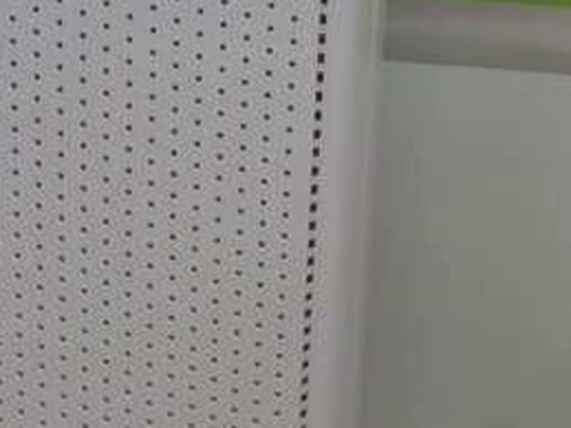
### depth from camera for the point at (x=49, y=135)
69.8 cm

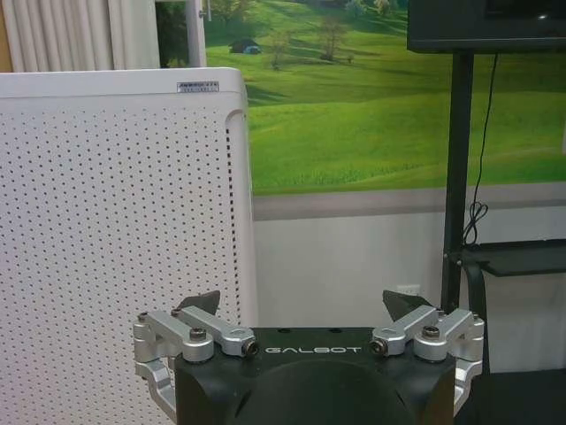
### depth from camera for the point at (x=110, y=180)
61.6 cm

